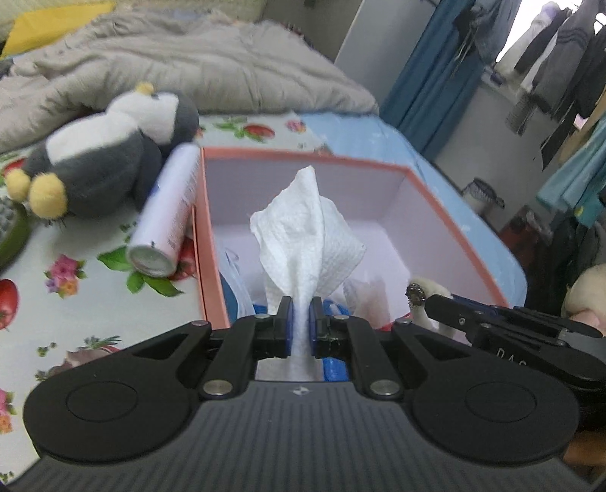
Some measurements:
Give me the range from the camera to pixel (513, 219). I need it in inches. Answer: Somewhere near 52.3 inches.
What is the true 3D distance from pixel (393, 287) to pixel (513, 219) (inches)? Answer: approx 57.7 inches
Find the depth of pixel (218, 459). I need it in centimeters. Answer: Pixel (218, 459) sits about 3.7 centimeters away.
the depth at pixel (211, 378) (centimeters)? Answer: 6.2 centimeters or so.
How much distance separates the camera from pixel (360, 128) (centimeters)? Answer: 75.5 centimeters or so.
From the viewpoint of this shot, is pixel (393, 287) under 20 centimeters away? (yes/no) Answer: no
